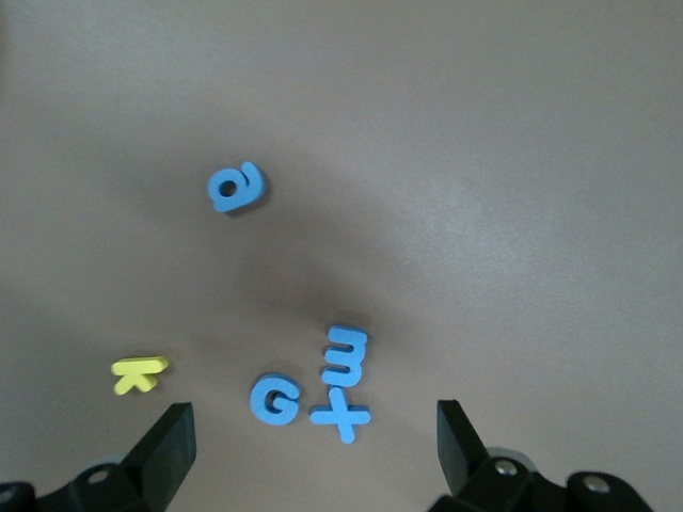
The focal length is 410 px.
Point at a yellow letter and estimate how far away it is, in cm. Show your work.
Location: (139, 372)
Opposite edges: (139, 357), (143, 391)
Size in the image = sqrt((143 - 139)**2 + (391 - 357)**2) = 34 px
True size ~ 2.2 cm
Distance from the camera = focal length * true size / size in the image = 410 * 2.2 / 34 = 26.5 cm
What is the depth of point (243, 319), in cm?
26.1
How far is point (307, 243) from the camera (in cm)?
25.3
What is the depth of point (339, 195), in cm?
24.9
